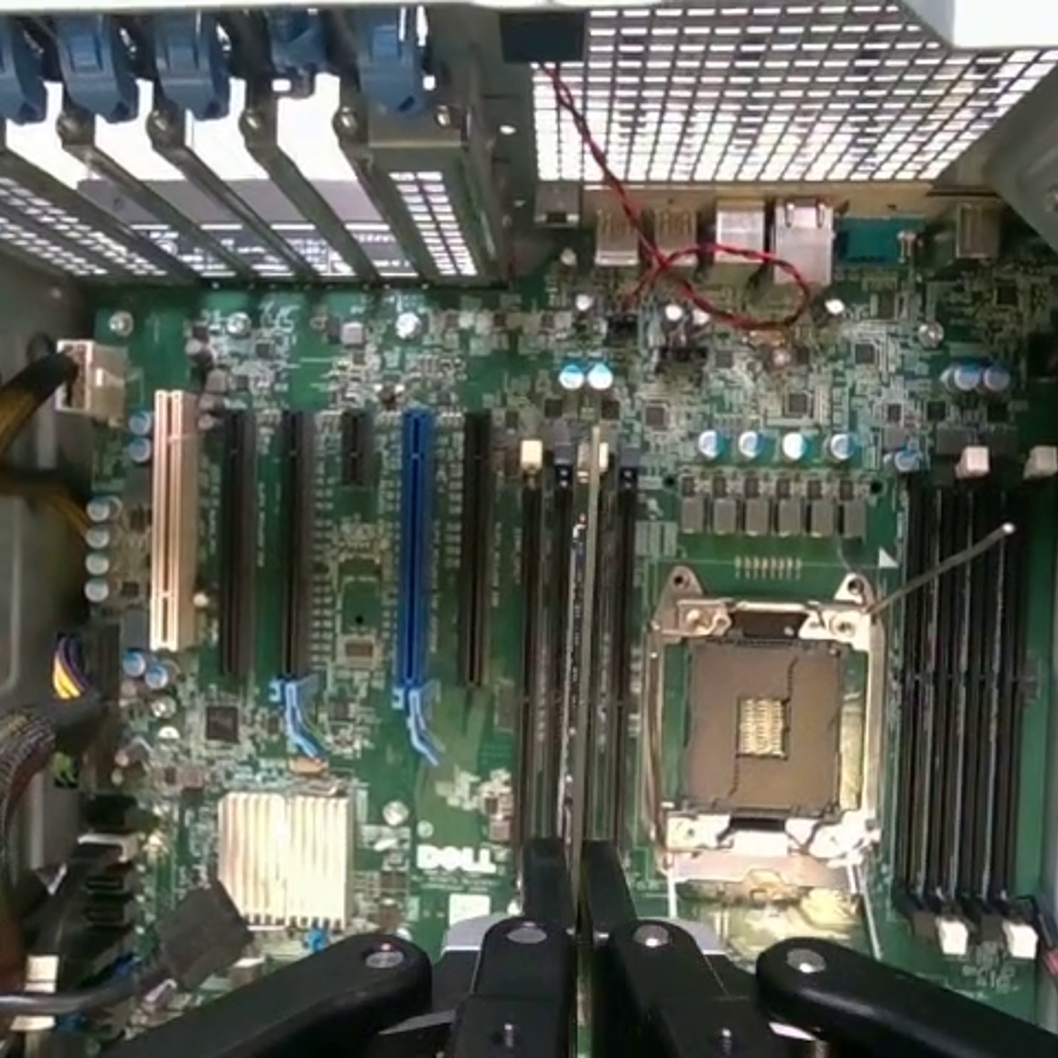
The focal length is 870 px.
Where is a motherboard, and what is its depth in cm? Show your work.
Location: (466, 574)
Endpoints: (86, 593), (1046, 619)
Apparent size = √((1046 - 86)² + (619 - 593)²) = 960 px
Physical size ≈ 31.7 cm
Depth = focal length · physical size / apparent size = 870 · 31.7 / 960 = 28.7 cm
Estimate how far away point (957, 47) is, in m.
0.147
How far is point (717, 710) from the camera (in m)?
0.287
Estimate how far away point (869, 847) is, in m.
0.281
